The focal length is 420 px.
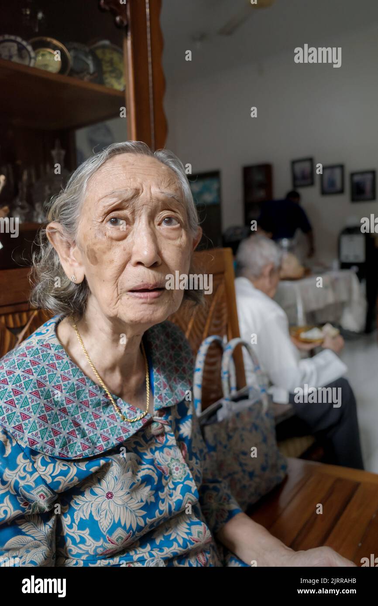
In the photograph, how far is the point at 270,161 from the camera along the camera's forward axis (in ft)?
9.17

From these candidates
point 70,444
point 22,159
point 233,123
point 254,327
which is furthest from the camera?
point 233,123

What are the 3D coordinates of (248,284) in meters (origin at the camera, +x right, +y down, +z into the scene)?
(0.28, -0.09, 1.99)

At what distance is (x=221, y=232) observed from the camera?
275 centimetres

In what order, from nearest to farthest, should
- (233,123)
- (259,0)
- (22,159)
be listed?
(22,159)
(259,0)
(233,123)

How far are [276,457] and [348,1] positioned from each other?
2466 mm

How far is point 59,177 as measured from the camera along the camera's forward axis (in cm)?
115

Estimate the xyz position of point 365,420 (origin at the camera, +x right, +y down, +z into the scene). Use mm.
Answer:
(1013, 673, 2391)

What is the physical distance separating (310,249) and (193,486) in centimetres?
219

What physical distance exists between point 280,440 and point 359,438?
1.19ft

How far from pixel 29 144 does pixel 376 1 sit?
2.28m

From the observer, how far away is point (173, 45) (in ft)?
7.04

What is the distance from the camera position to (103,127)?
121cm

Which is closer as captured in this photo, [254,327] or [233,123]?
[254,327]

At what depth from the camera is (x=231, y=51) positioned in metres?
2.57

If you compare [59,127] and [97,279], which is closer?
[97,279]

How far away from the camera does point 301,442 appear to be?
1868mm

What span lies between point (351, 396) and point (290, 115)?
1.84 metres

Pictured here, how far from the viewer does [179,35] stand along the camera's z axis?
83.6 inches

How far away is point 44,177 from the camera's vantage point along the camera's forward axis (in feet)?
3.77

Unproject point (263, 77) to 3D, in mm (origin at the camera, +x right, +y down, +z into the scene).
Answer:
(480, -1458, 2689)

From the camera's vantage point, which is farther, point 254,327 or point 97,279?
point 254,327

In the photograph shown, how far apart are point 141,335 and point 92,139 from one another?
74 cm
